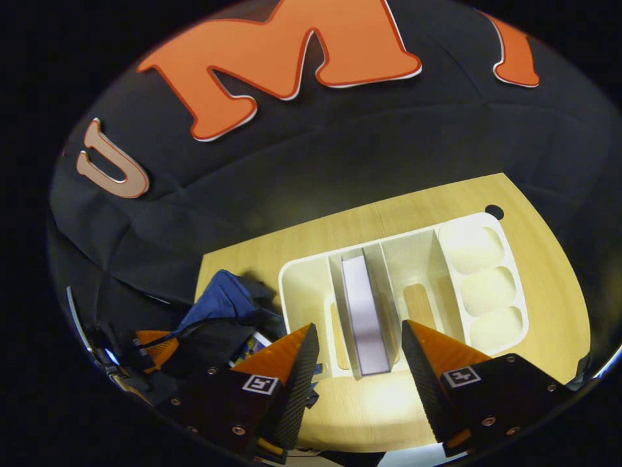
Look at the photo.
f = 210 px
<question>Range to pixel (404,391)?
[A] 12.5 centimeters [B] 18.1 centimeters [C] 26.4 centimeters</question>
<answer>[C]</answer>
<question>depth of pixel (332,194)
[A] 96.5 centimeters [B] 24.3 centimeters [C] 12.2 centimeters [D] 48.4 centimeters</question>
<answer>[D]</answer>
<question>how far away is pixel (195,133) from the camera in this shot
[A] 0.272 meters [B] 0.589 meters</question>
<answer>[A]</answer>
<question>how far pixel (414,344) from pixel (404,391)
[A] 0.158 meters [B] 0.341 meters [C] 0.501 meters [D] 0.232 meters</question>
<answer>[B]</answer>
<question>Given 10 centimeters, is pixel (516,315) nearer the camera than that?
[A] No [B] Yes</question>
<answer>[A]</answer>
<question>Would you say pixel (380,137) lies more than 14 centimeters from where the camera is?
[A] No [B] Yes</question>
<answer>[B]</answer>
